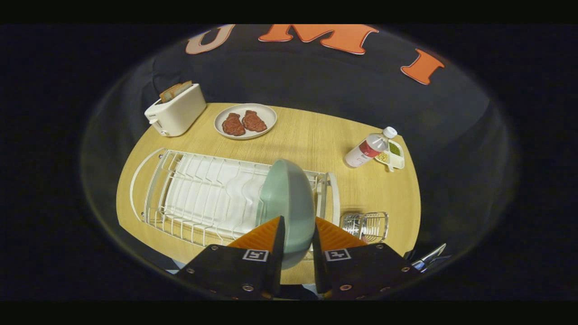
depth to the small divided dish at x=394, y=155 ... 45.6 cm
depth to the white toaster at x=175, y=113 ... 30.1 cm
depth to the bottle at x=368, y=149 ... 31.9 cm
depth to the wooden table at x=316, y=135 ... 45.8 cm
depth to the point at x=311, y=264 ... 29.9 cm
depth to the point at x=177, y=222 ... 27.5 cm
